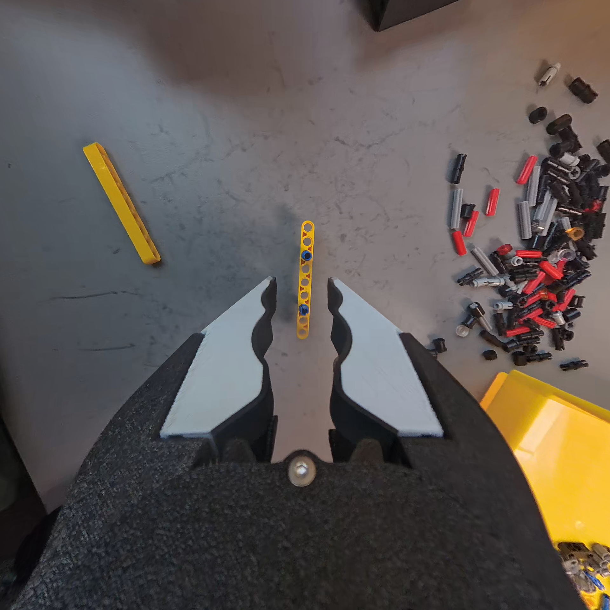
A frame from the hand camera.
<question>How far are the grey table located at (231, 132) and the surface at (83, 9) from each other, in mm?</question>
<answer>about 94 millimeters</answer>
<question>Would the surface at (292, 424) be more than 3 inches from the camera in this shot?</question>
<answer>yes</answer>
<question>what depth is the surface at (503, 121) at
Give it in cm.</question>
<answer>about 15.4 centimeters</answer>
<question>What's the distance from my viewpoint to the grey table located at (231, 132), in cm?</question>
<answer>about 15.1 centimeters</answer>
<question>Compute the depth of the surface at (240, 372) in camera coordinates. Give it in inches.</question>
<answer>about 3.1 inches</answer>
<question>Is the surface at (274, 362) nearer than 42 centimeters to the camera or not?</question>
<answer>yes</answer>
